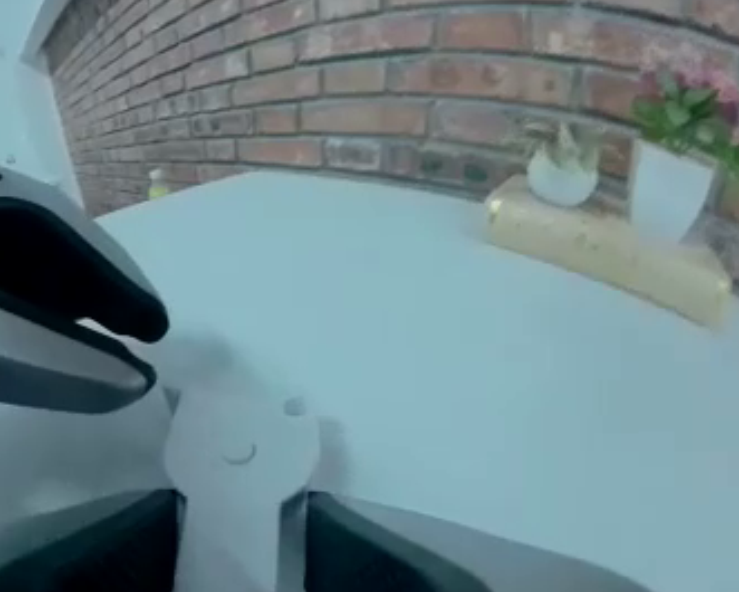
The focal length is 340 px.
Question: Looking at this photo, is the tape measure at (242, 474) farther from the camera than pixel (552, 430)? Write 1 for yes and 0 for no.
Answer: 0

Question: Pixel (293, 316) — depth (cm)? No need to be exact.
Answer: 21

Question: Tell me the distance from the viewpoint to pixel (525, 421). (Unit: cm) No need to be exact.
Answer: 15

